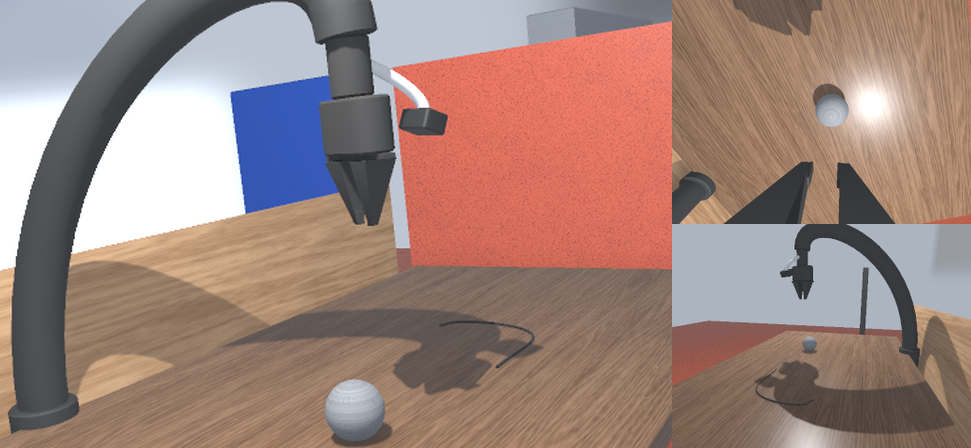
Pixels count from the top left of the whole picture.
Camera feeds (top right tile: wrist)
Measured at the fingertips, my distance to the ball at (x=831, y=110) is 174 mm.
